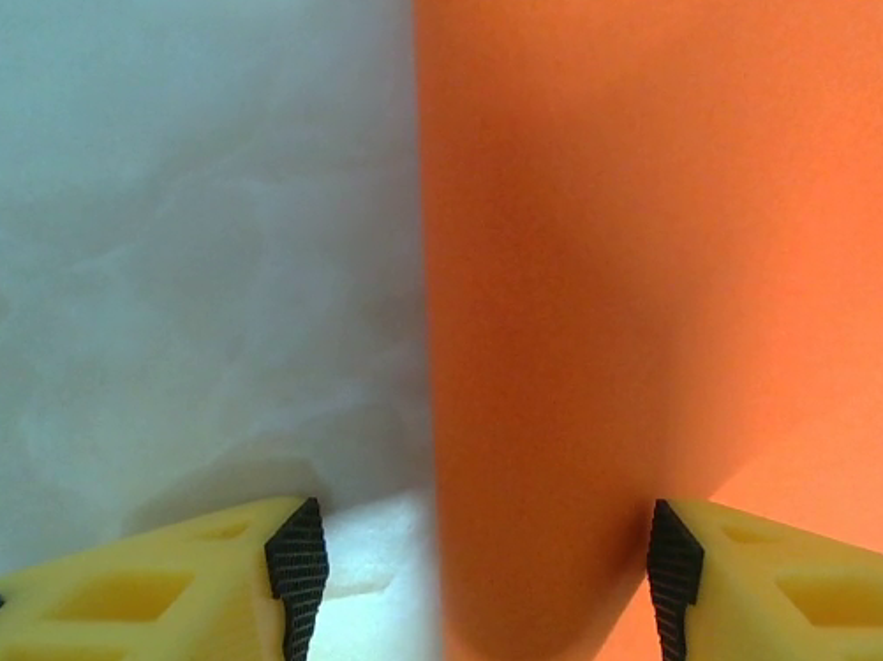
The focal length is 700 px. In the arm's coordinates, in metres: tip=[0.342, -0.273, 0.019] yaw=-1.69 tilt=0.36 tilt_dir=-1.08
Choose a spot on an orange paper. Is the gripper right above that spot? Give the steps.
Orange paper: pixel (712, 67)
Where the gripper would land: (479, 515)
Offset right in the image ≈ 0.030 m
Offset up in the image ≈ 0.060 m
Image right, in the arm's axes = (cos(yaw), sin(yaw)) = (cos(-1.69), sin(-1.69)) = (-0.119, -0.993)
Image up, in the arm's axes = (-sin(yaw), cos(yaw)) = (0.993, -0.119)
Move = offset right · image right + offset up · image up = 0.030 · (-0.119, -0.993) + 0.060 · (0.993, -0.119) = (0.056, -0.037) m
New position = tip + move = (0.342, -0.273) + (0.056, -0.037) = (0.398, -0.310) m
Distance to move = √(0.056² + (-0.037)²) = 0.067 m
Lined up (within 0.02 m)? 0.067 ≥ 0.02, so no
